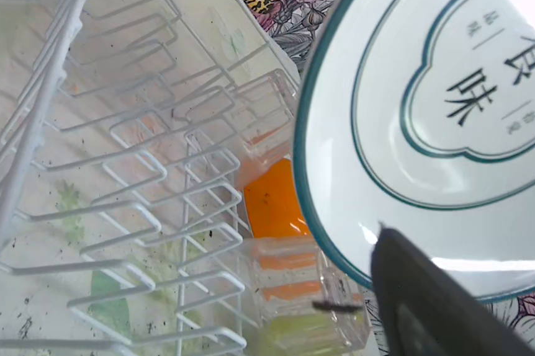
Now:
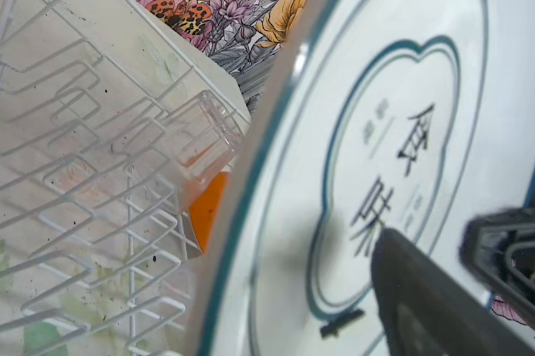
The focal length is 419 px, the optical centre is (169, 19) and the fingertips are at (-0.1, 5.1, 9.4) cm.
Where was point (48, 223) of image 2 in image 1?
[110, 174]
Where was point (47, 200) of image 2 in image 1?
[111, 150]
